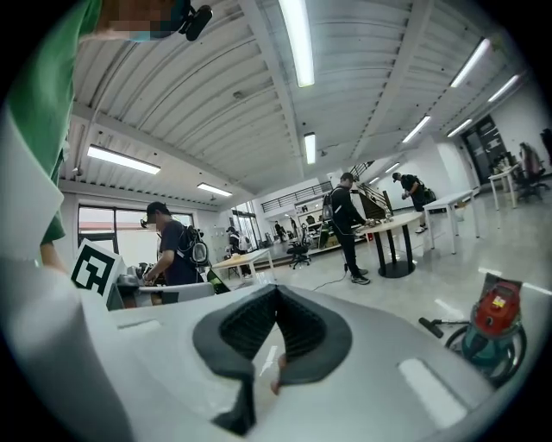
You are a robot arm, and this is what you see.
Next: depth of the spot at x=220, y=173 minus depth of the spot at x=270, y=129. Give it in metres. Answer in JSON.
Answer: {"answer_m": 0.83}
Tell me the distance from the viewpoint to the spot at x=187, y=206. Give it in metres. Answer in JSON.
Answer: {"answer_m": 3.77}
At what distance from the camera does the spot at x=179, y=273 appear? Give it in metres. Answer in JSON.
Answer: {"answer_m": 0.83}
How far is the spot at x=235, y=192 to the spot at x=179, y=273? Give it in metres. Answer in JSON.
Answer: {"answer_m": 3.72}
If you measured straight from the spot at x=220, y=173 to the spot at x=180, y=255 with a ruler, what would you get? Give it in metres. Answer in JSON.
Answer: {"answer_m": 2.62}
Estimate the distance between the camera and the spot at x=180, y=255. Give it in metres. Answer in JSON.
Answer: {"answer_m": 0.87}
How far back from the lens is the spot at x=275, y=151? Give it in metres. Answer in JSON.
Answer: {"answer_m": 2.84}
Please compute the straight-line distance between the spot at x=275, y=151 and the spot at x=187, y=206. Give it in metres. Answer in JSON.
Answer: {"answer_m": 3.27}
